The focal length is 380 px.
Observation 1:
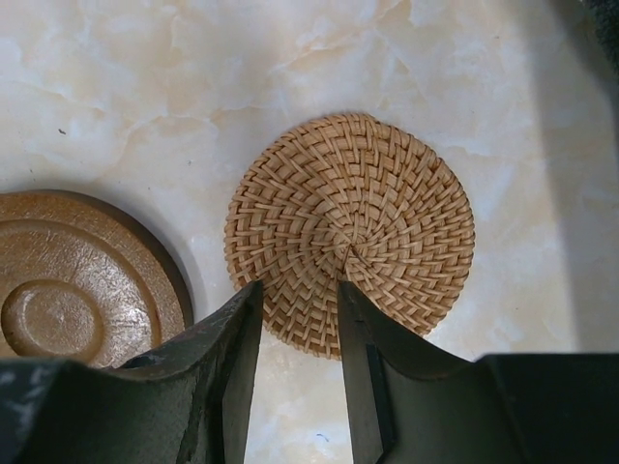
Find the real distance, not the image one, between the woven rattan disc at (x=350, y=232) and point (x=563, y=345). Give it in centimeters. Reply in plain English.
The real-world distance between the woven rattan disc at (x=350, y=232) and point (x=563, y=345) is approximately 11.2 cm.
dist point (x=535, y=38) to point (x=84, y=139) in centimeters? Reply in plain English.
The actual distance between point (x=535, y=38) and point (x=84, y=139) is close to 17.3 cm.
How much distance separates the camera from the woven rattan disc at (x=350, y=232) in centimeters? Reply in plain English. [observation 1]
In camera coordinates, the woven rattan disc at (x=350, y=232) has a depth of 14.8 cm.
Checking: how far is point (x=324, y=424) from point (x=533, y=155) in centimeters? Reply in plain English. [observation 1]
The segment joining point (x=324, y=424) and point (x=533, y=155) has a length of 14.6 cm.
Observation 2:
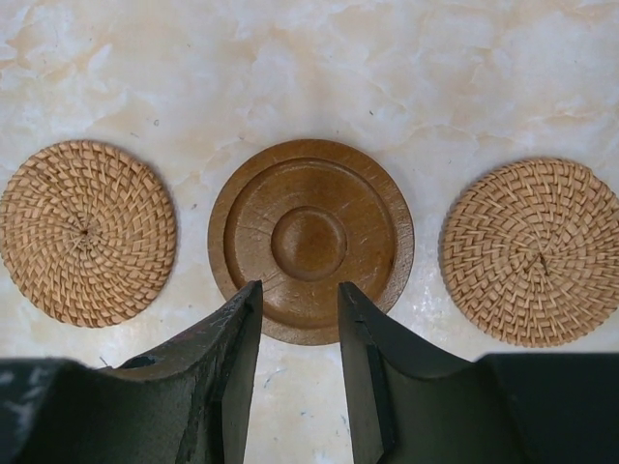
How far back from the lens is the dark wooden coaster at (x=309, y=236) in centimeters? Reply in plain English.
The dark wooden coaster at (x=309, y=236) has a depth from the camera of 20.4 cm.
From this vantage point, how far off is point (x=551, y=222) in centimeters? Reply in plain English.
Point (x=551, y=222) lies at roughly 19.5 cm from the camera.
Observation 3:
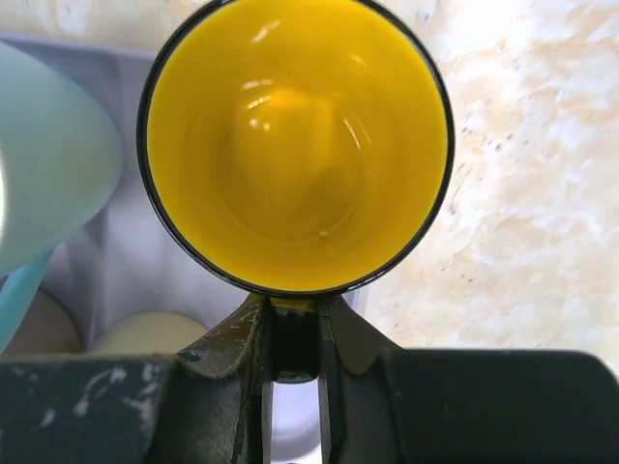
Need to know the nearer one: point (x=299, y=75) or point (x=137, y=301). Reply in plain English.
The nearer to the camera, of point (x=299, y=75) and point (x=137, y=301), is point (x=299, y=75).
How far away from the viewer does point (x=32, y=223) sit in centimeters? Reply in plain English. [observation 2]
From where the picture was taken, point (x=32, y=223) is about 21.6 cm away.
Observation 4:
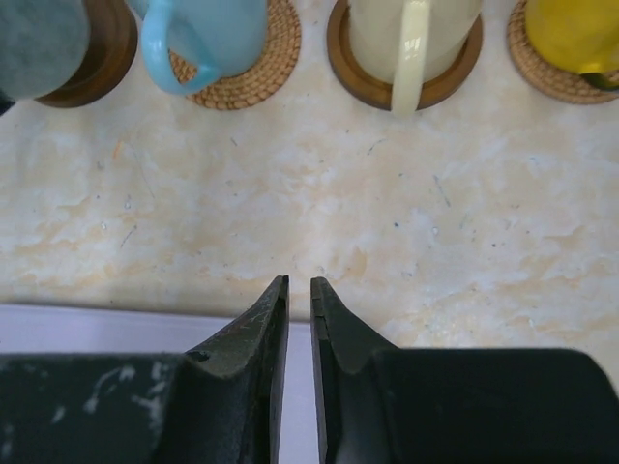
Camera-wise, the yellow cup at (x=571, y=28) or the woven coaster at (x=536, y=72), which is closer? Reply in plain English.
Between the yellow cup at (x=571, y=28) and the woven coaster at (x=536, y=72), the one more in the foreground is the yellow cup.
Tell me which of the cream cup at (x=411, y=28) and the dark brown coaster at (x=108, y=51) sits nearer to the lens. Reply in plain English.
Between the cream cup at (x=411, y=28) and the dark brown coaster at (x=108, y=51), the one more in the foreground is the cream cup.
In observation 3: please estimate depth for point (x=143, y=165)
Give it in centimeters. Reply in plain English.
Measured from the camera, point (x=143, y=165) is 9.9 cm away.
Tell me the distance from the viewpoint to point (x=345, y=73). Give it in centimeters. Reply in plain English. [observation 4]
Measured from the camera, point (x=345, y=73) is 26.4 cm away.
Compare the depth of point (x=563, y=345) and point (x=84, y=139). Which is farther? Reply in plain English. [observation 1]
Between point (x=563, y=345) and point (x=84, y=139), the more distant from the lens is point (x=563, y=345).
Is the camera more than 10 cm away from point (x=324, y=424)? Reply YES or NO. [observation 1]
YES.
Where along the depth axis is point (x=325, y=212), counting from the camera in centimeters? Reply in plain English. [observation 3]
Point (x=325, y=212) lies at roughly 14.6 cm from the camera.
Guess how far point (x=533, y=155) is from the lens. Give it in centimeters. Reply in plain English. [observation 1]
Along the camera's viewing axis, point (x=533, y=155) is 14.8 cm out.
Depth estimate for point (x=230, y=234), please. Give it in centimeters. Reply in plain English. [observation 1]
Judging by eye, point (x=230, y=234) is 14.9 cm from the camera.
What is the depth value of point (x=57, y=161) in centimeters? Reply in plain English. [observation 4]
Looking through the camera, point (x=57, y=161) is about 29.1 cm away.
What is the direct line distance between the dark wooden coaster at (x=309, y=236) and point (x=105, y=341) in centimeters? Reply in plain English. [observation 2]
The estimated distance from point (x=105, y=341) to the dark wooden coaster at (x=309, y=236) is 13.9 cm.
